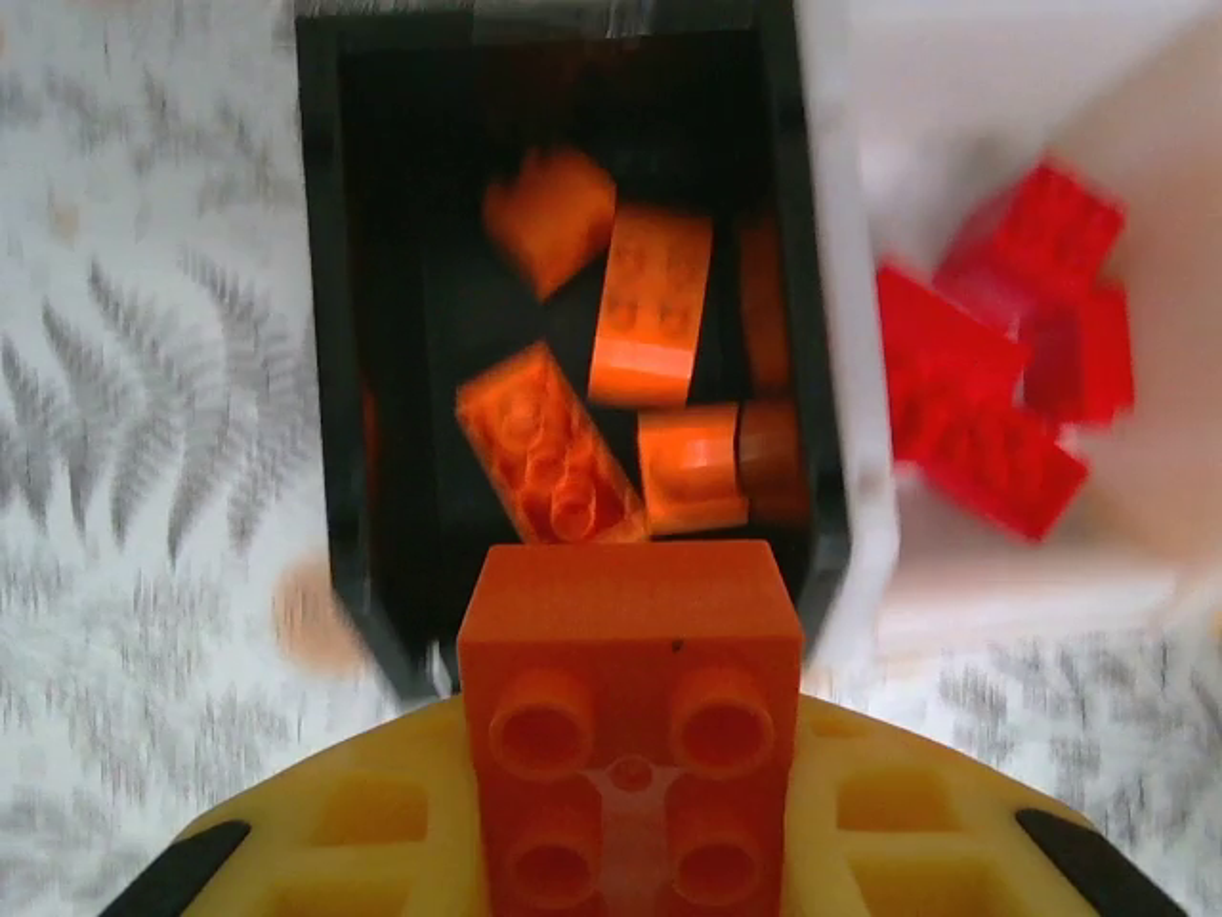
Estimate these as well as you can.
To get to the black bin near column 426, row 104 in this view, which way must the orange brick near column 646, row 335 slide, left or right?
left
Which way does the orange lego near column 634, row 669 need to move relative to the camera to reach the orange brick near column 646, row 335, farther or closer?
farther
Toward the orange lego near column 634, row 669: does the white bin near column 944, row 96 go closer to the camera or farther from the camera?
closer
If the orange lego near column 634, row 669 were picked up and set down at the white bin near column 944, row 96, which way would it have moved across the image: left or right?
right
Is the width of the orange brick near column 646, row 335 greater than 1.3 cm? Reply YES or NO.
YES
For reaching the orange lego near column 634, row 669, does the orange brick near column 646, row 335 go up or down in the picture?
down
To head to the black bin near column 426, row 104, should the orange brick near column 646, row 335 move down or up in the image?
up
